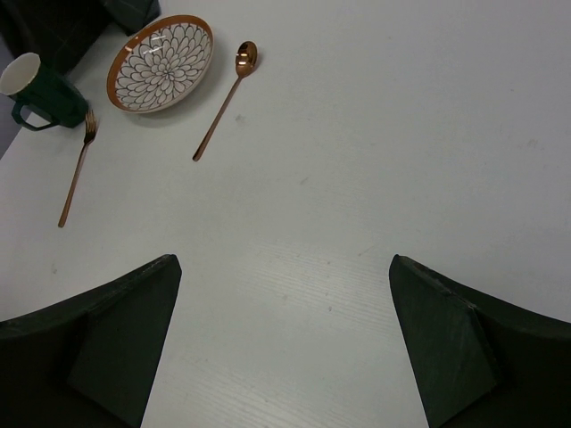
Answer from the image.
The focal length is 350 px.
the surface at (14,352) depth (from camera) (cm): 6.1
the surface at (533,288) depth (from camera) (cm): 32.2
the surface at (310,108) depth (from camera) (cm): 48.5
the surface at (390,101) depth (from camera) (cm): 44.8
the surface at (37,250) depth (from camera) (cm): 54.4
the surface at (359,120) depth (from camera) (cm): 45.2
